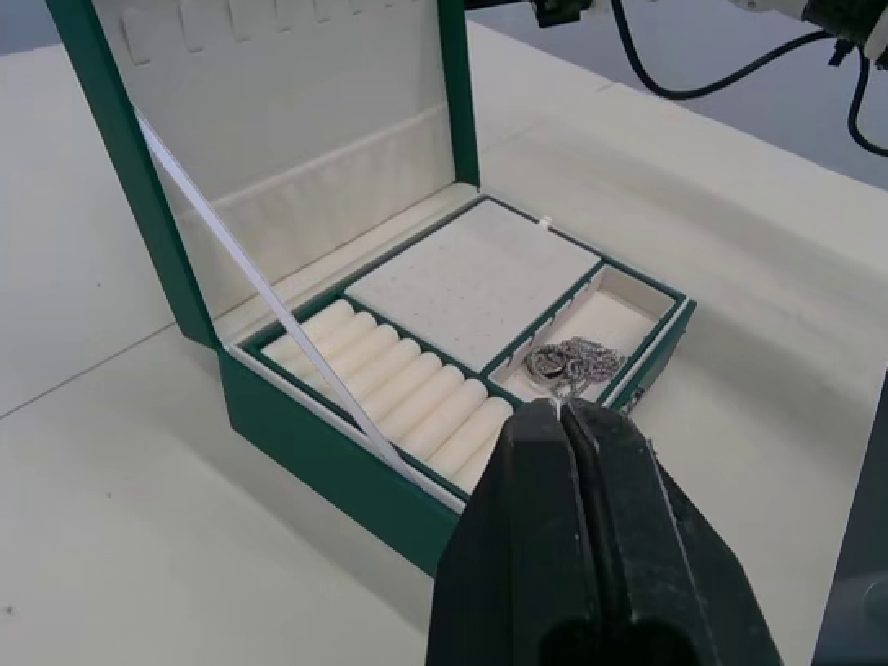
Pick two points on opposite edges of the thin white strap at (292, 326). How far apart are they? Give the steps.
Physical size ≈ 17.4 cm
Opposite edges: (139, 123), (407, 478)
Size in the image = √((407 - 139)² + (478 - 123)²) = 445 px
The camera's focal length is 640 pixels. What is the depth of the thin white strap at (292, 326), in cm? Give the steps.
Distance = focal length × physical size / size in the image = 640 × 17.4 / 445 = 25.0 cm
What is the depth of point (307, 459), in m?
0.31
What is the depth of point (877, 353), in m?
0.49
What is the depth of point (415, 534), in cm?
29.0
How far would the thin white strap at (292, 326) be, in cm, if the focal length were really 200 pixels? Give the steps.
Distance = focal length × physical size / size in the image = 200 × 17.4 / 445 = 7.8 cm
